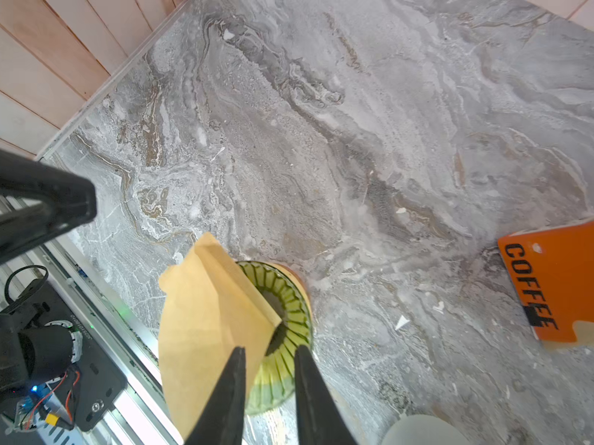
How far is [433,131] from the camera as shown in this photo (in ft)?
1.225

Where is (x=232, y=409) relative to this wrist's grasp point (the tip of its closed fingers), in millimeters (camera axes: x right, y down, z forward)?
(-5, -4, -31)

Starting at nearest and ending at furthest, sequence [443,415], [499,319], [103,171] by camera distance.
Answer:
[443,415], [499,319], [103,171]

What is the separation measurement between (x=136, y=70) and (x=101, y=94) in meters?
0.105

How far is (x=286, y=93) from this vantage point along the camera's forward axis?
387 millimetres

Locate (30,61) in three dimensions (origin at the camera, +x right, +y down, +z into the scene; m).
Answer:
(-0.417, -0.238, 0.340)

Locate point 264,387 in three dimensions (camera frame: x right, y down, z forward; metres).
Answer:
(-0.023, 0.103, 0.167)

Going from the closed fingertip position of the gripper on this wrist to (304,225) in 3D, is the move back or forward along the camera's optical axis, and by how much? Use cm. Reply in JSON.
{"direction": "forward", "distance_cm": 25.1}

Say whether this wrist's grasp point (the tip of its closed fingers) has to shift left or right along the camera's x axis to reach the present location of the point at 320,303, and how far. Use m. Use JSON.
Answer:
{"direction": "right", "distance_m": 0.040}

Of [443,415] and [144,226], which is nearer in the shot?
[443,415]

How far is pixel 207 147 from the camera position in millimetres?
368

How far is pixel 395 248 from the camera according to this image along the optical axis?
341 mm

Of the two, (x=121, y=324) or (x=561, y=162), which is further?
(x=561, y=162)

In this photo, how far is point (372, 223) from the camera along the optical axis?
1.138ft

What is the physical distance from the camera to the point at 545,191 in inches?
14.06

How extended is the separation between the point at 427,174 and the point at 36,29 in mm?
604

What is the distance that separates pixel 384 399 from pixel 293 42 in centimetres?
49.3

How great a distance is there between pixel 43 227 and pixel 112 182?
0.344m

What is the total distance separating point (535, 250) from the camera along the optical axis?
29.9 centimetres

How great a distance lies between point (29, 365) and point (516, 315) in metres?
0.554

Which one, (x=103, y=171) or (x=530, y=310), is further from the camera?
(x=103, y=171)

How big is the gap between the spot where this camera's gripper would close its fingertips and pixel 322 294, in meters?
0.240

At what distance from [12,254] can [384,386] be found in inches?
13.75

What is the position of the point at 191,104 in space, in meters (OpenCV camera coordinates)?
(-0.172, -0.179, 0.383)

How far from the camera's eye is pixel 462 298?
0.329 meters

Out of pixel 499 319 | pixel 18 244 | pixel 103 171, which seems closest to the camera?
pixel 18 244

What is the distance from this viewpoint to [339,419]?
6.4cm
